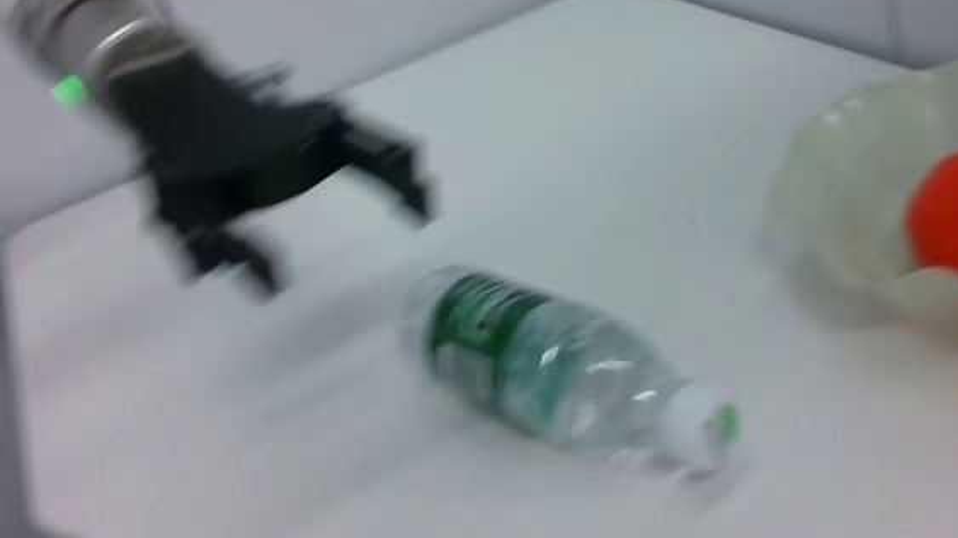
Which way, left or right, is the wrong direction to pan the camera to centre the fruit plate at (856, 162)? left
Would rotating the camera to the right push the fruit plate at (856, 162) further from the centre of view? no
